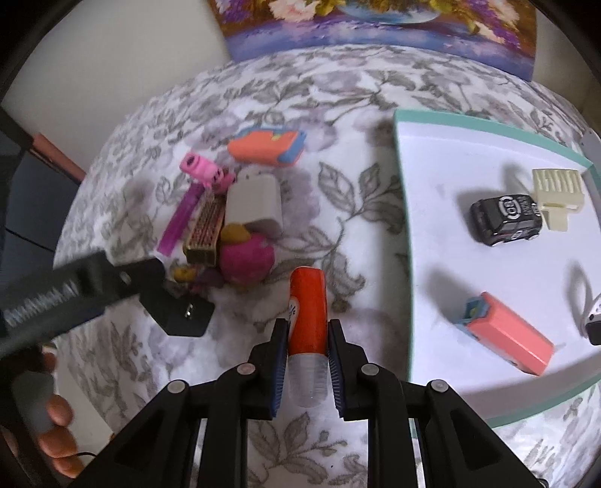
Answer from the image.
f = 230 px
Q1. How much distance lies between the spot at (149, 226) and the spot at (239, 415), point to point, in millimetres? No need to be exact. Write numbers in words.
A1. Two hundred fifty-one millimetres.

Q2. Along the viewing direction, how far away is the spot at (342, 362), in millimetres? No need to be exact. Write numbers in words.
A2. Eighty-two millimetres.

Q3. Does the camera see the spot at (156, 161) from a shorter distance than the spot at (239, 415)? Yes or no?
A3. No.

